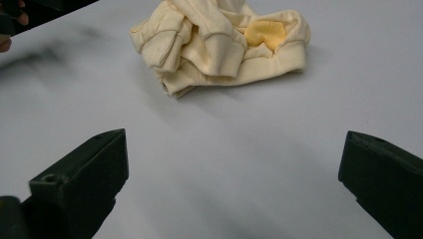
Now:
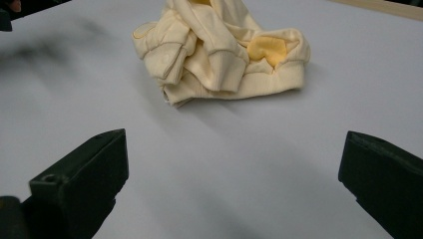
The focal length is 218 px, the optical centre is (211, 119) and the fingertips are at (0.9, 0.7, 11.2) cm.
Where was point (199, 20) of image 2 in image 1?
[192, 6]
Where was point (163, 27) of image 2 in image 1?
[157, 17]
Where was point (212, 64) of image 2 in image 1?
[209, 48]
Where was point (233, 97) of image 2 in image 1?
[233, 83]
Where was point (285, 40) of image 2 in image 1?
[283, 22]
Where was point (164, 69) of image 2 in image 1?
[160, 57]
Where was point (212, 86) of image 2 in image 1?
[210, 70]
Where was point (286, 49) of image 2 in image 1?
[285, 31]
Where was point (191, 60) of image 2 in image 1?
[187, 48]
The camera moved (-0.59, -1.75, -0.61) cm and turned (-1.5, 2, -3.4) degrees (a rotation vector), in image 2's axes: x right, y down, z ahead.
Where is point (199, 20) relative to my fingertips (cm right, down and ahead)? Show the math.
In image 1: (192, 6)
Lens distortion: small
With the camera's turn undone = (192, 6) rotated by (1.5, -2, 3.4) degrees = (191, -3)
Disparity in y = -3 - 20 = -23 px
Pixels from centre = -3 - 119 = -122 px
Depth = (focal length * move down - pixels from centre * move ahead) / disparity = (218 * (-1.75) - (-122) * (-0.61)) / (-23) = (-381.5 - 74.42) / (-23) = -455.92 / (-23) = 19.8 cm
Right of the camera = (x - centre x) * depth / focal length = (199 - 211) * 19.8 / 218 = -1.1 cm
Down from the camera = (y - centre y) * depth / focal length = (20 - 119) * 19.8 / 218 = -9.0 cm
Offset = (right, down, depth) - fingertips = (-1.1, -9.0, 19.8) - (0.9, 0.7, 11.2) = (-2.0, -9.7, 8.6) cm
If I closed now, would that point be between the fingertips? no
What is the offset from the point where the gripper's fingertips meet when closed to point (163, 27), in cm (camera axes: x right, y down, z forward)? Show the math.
In image 1: (157, 17)
Lens distortion: small
With the camera's turn undone = (157, 17) rotated by (1.5, -2, 3.4) degrees = (155, 6)
Disparity in y = 6 - 27 = -21 px
Pixels from centre = 6 - 119 = -113 px
Depth = (focal length * move down - pixels from centre * move ahead) / disparity = (218 * (-1.75) - (-113) * (-0.61)) / (-21) = (-381.5 - 68.93) / (-21) = -450.43 / (-21) = 21.4 cm
Right of the camera = (x - centre x) * depth / focal length = (163 - 211) * 21.4 / 218 = -4.7 cm
Down from the camera = (y - centre y) * depth / focal length = (27 - 119) * 21.4 / 218 = -9.0 cm
Offset = (right, down, depth) - fingertips = (-4.7, -9.0, 21.4) - (0.9, 0.7, 11.2) = (-5.6, -9.7, 10.2) cm
If I closed now, would that point be between the fingertips? no
